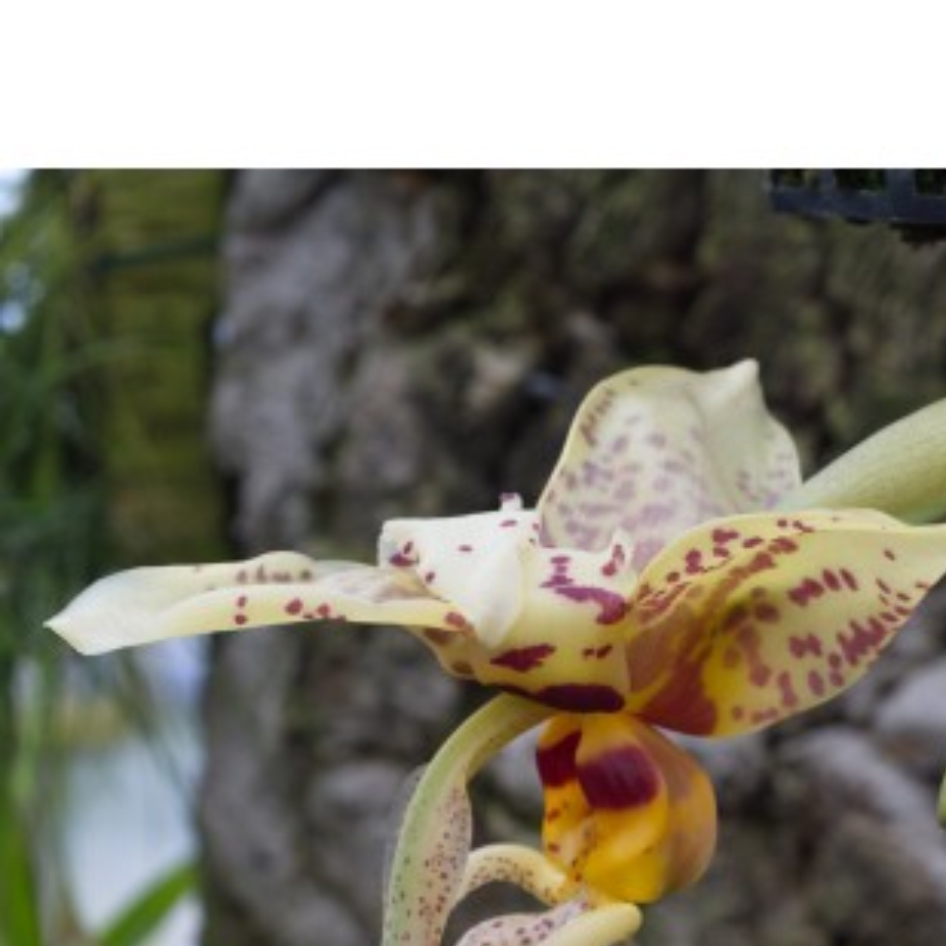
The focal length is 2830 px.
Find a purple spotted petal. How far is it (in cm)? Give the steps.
Pixel: (665, 460)
Edge pixels: (540, 506), (776, 420)
Size in pixels = √((776 - 540)² + (506 - 420)²) = 251 px
Actual size ≈ 3.8 cm
Distance = focal length · actual size / size in pixels = 2830 · 3.8 / 251 = 42.8 cm
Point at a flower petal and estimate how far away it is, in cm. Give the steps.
Pixel: (240, 601)
Edge pixels: (50, 623), (445, 604)
Size in pixels = √((445 - 50)² + (623 - 604)²) = 395 px
Actual size ≈ 5.4 cm
Distance = focal length · actual size / size in pixels = 2830 · 5.4 / 395 = 38.7 cm
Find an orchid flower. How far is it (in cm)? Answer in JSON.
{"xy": [586, 665], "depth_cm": 39.5}
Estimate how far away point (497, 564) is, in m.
0.377
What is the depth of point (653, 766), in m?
0.407
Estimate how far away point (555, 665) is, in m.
0.394
